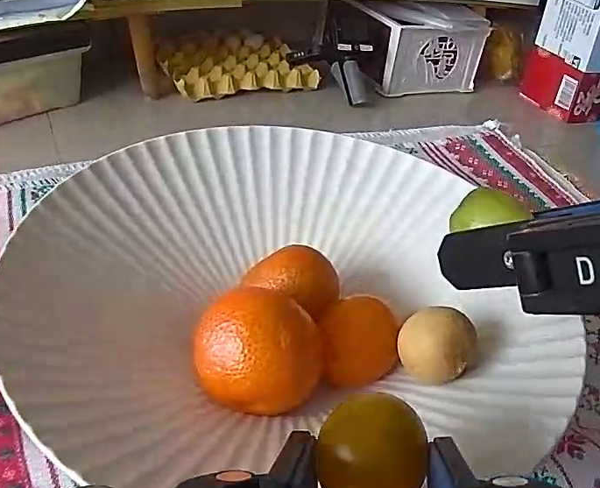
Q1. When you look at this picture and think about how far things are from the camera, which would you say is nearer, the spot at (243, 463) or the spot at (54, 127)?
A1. The spot at (243, 463)

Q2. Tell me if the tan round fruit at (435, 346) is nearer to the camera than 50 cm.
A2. Yes

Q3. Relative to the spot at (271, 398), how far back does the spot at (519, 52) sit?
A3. Roughly 122.6 cm

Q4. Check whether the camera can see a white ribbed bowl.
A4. Yes

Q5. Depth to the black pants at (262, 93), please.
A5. Not in this picture

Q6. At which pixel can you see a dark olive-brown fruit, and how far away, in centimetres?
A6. (370, 452), 14.0 cm

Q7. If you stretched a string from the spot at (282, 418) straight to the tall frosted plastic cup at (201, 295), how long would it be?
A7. No tall frosted plastic cup in this image

